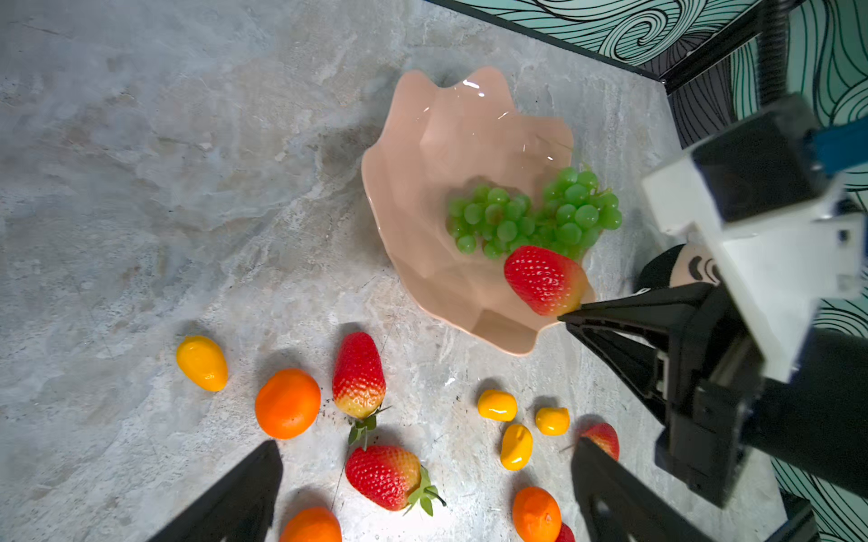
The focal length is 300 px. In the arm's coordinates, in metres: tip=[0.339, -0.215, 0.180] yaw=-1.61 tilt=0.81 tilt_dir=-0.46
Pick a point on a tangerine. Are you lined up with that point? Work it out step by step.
Tangerine: pixel (287, 399)
Spot straight below the gripper: (352, 400)
Error right in the image ~ -0.042 m
Error up in the image ~ 0.002 m
Image right, in the arm's axes = (cos(yaw), sin(yaw)) = (cos(-1.61), sin(-1.61)) = (-0.039, -0.999)
Image up, in the arm's axes = (-sin(yaw), cos(yaw)) = (0.999, -0.039)
Move = error right * image right + error up * image up = -0.042 * (-0.039, -0.999) + 0.002 * (0.999, -0.039) = (0.004, 0.042) m
Target = tip + move = (0.339, -0.215) + (0.004, 0.042) = (0.343, -0.173) m
Distance to move = sqrt(0.004**2 + 0.042**2) = 0.042 m
Lined up (within 0.02 m)? 0.042 >= 0.02, so no
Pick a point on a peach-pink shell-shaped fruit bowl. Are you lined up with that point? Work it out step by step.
Peach-pink shell-shaped fruit bowl: pixel (456, 140)
Spot straight below the gripper: (352, 400)
Error right in the image ~ 0.097 m
Error up in the image ~ 0.237 m
Image right, in the arm's axes = (cos(yaw), sin(yaw)) = (cos(-1.61), sin(-1.61)) = (-0.039, -0.999)
Image up, in the arm's axes = (-sin(yaw), cos(yaw)) = (0.999, -0.039)
Move = error right * image right + error up * image up = 0.097 * (-0.039, -0.999) + 0.237 * (0.999, -0.039) = (0.233, -0.106) m
Target = tip + move = (0.339, -0.215) + (0.233, -0.106) = (0.572, -0.321) m
Distance to move = sqrt(0.233**2 + (-0.106)**2) = 0.256 m
Lined up (within 0.02 m)? 0.256 >= 0.02, so no
